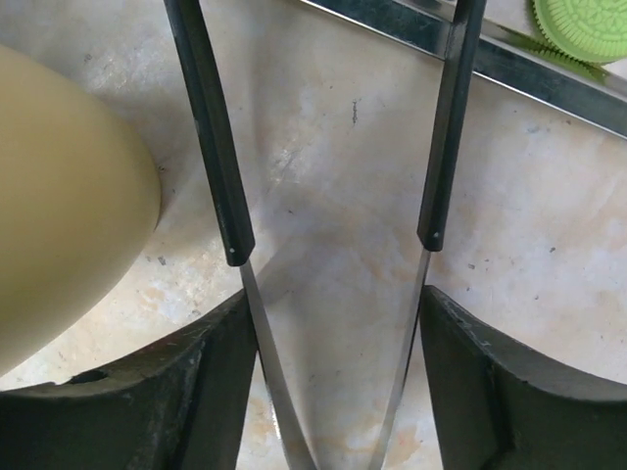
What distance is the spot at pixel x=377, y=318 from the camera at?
0.152 metres.
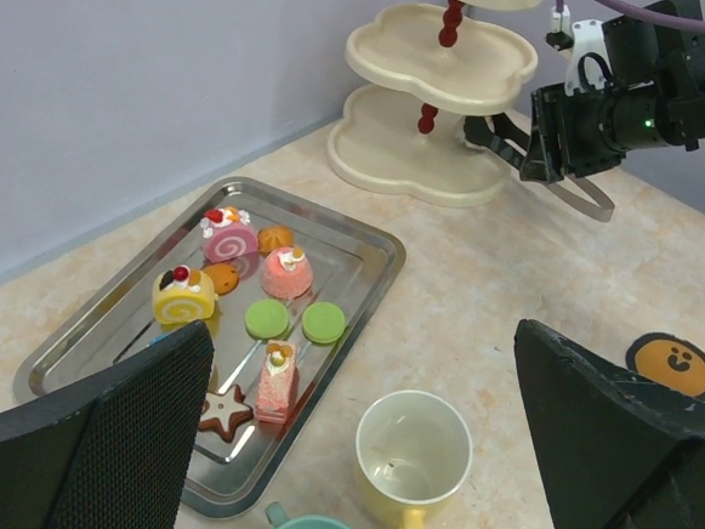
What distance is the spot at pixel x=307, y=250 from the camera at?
0.606 metres.
